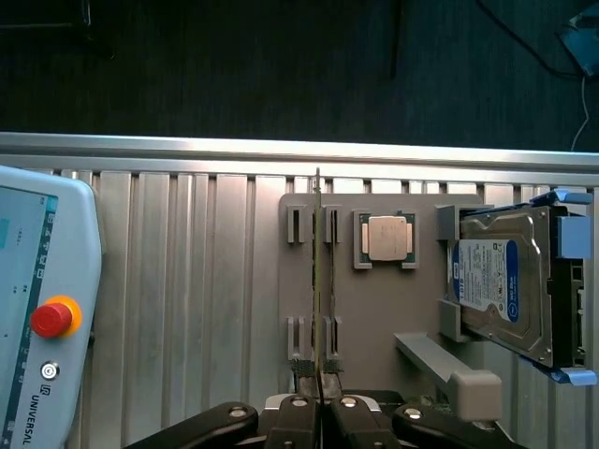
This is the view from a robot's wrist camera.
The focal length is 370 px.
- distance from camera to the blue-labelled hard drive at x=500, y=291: 11 inches
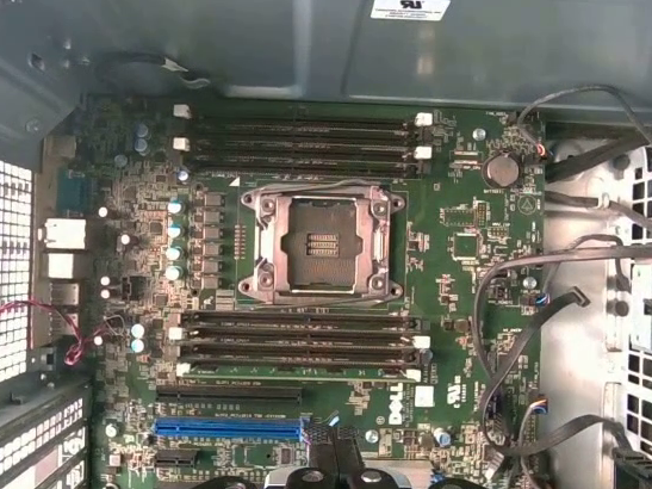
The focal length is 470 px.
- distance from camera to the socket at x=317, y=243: 12 inches
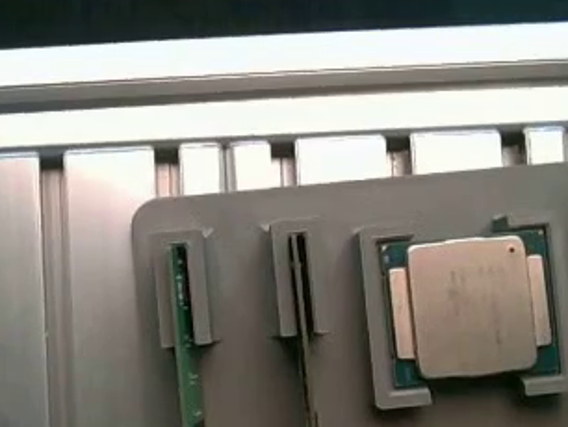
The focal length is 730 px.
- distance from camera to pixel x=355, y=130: 10 inches
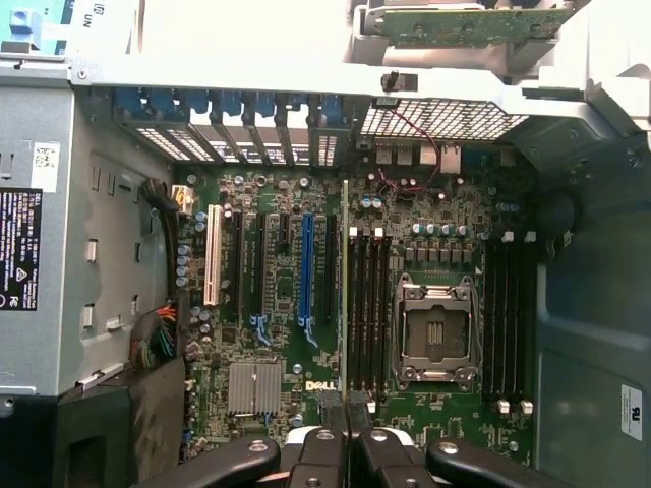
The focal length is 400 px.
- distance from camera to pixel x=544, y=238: 14 inches
